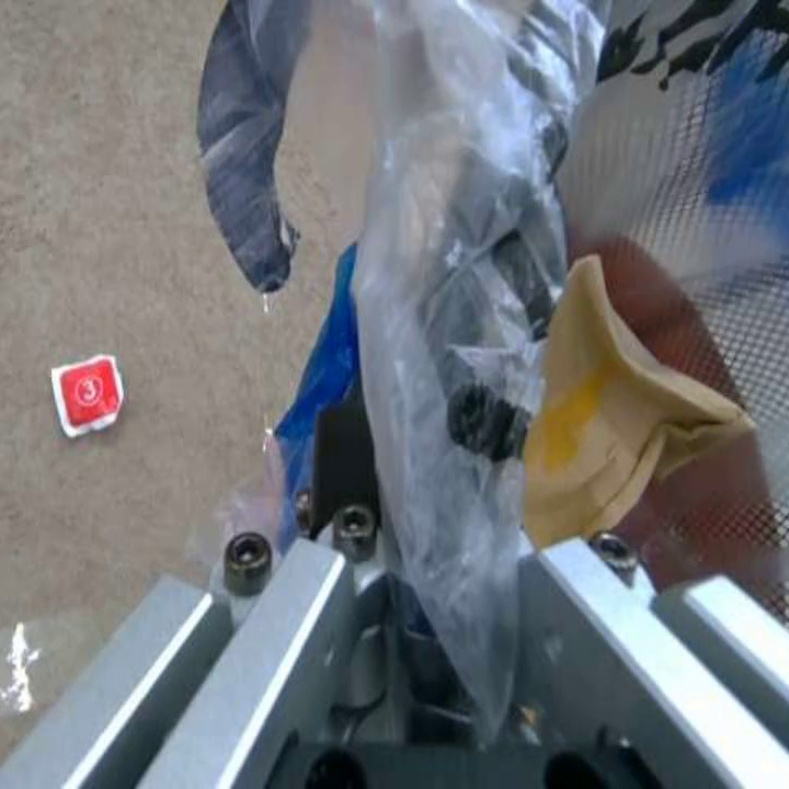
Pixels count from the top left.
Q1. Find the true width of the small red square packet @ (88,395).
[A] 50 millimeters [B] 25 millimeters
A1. [A]

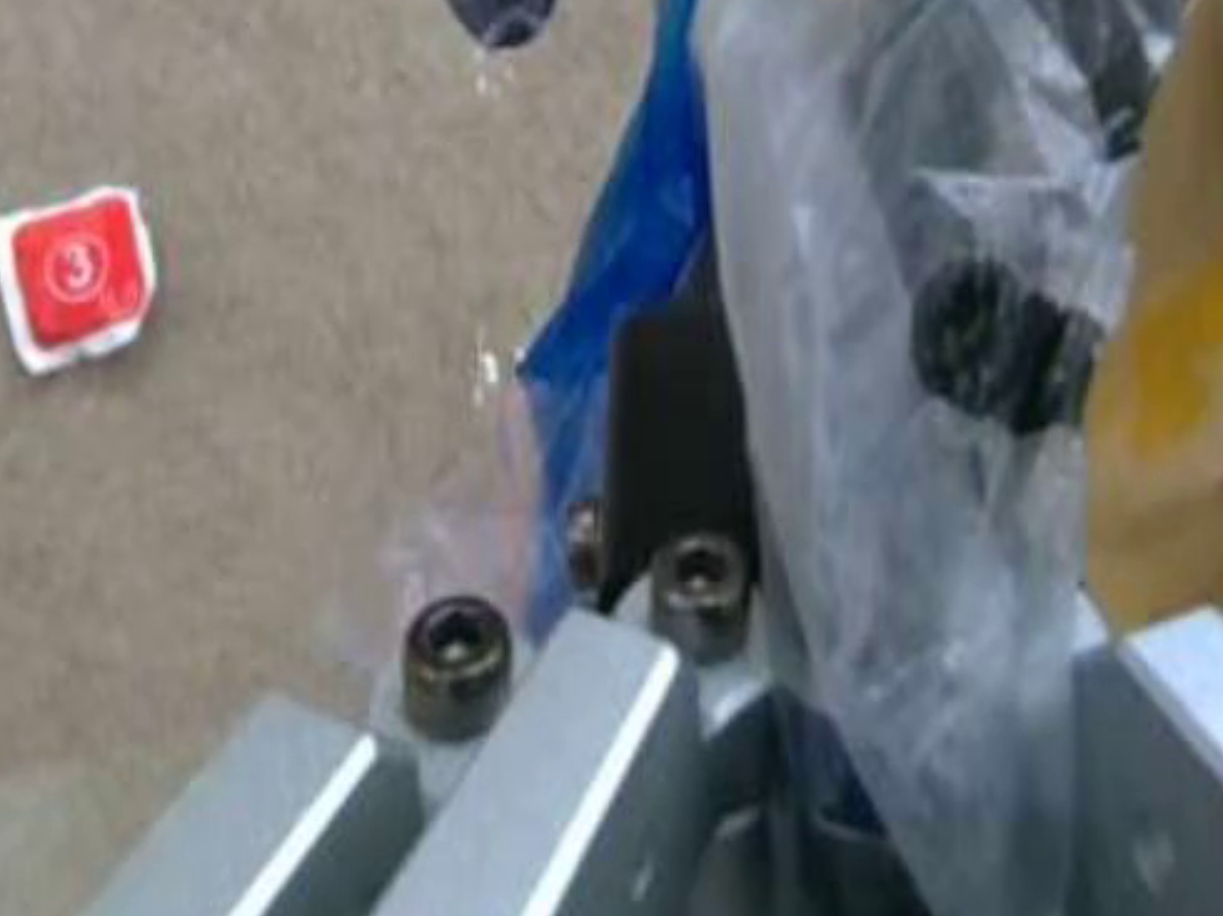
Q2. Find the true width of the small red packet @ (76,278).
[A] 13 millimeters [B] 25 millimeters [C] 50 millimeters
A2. [C]

